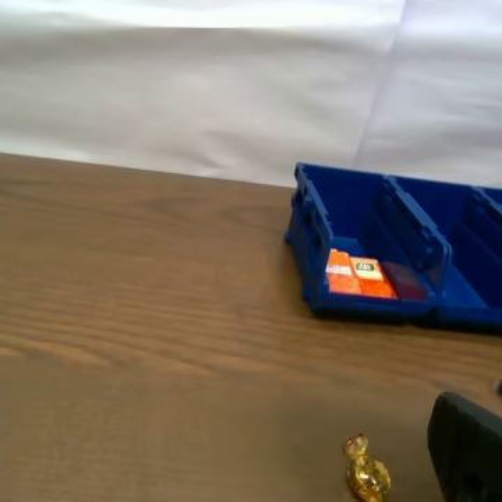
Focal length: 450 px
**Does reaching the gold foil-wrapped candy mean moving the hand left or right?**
right

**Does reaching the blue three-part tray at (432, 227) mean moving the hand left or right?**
right

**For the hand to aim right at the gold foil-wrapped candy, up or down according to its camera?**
down

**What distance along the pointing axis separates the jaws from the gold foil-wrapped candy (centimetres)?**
11.3

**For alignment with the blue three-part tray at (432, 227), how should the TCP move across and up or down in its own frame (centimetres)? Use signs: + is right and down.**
(17.4, 7.5)

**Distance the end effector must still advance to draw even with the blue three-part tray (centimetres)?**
28.5

